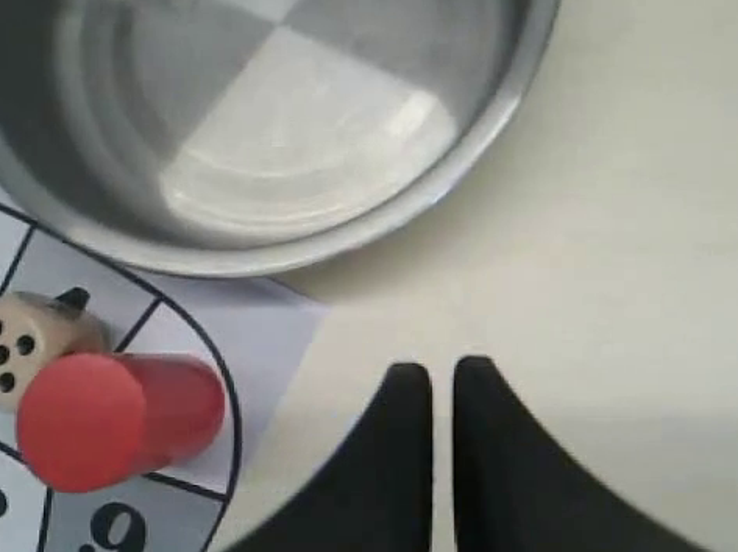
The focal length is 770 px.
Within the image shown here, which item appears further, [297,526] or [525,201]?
[525,201]

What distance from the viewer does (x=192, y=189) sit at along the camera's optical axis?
25.3cm

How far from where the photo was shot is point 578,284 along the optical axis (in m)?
0.236

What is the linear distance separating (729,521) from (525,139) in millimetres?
129

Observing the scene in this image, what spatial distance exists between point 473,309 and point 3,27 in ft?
0.546

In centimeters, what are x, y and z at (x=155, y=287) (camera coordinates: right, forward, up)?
(-6.8, 25.2, -0.4)

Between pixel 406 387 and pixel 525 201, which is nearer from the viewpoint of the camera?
pixel 406 387

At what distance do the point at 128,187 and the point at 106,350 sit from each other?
5.2cm

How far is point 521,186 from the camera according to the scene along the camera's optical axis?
242 millimetres

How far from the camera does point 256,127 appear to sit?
0.254 meters

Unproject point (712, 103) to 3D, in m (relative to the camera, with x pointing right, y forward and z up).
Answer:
(0.109, 0.238, 0.055)

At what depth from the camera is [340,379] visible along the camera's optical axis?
9.49 inches

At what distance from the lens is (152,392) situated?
201 mm

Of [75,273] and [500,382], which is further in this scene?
[75,273]

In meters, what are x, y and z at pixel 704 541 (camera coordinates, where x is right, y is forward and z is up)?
(0.097, 0.222, -0.076)

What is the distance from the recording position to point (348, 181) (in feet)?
0.811

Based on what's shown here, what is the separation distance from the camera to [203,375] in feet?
0.779

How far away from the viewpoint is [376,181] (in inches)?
9.67

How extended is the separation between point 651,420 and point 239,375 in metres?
0.126

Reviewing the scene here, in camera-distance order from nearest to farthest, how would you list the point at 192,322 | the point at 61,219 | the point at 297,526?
the point at 297,526, the point at 61,219, the point at 192,322

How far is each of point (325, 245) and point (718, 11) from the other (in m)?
0.151

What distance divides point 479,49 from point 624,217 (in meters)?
0.072

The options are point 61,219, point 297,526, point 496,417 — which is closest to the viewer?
point 297,526
